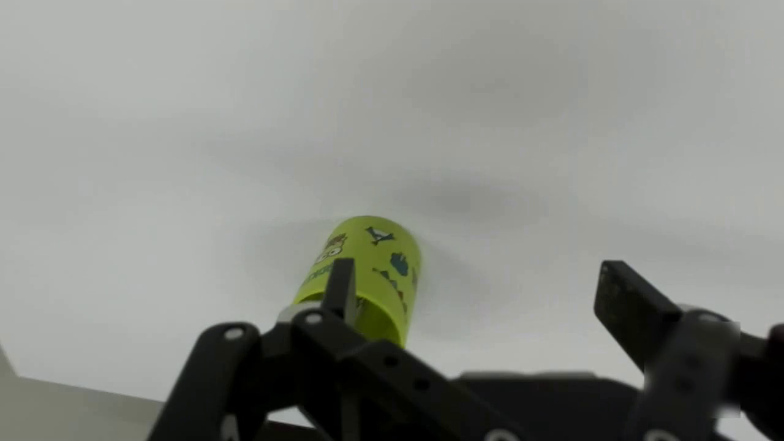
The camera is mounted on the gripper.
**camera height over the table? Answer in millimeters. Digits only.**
310

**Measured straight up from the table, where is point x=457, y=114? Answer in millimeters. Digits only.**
0

